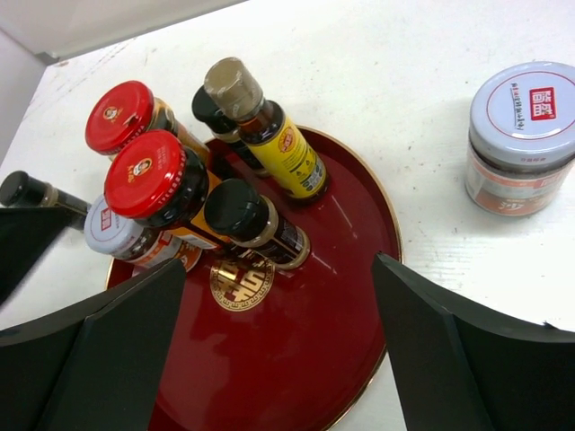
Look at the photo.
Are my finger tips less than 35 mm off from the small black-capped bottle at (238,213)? No
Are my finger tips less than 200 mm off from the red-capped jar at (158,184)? Yes
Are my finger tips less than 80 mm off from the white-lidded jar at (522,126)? No
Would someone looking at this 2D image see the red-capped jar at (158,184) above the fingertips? Yes
